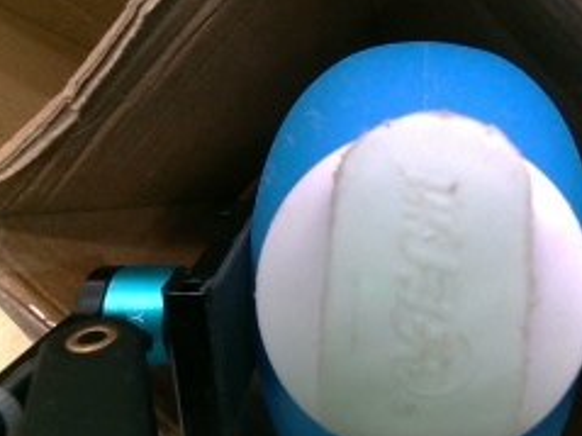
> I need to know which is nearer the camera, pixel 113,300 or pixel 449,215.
pixel 449,215
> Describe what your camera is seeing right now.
A rounded blue object with a large white, cap-like part fills the right side of the view, and the white part has a raised panel with embossed markings. Behind it are the brown walls of a cardboard box. Black gripper parts with a shiny turquoise piece show at the lower left.
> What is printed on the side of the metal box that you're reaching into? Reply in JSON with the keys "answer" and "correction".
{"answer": null, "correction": "The box looks like brown cardboard, not metal, and no printing can be made out on it."}
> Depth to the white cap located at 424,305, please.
6.3 cm
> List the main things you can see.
blue and white object, cardboard box, black and turquoise gripper parts
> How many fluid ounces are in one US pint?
16 fluid ounces
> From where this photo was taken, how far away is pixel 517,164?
6.1 cm
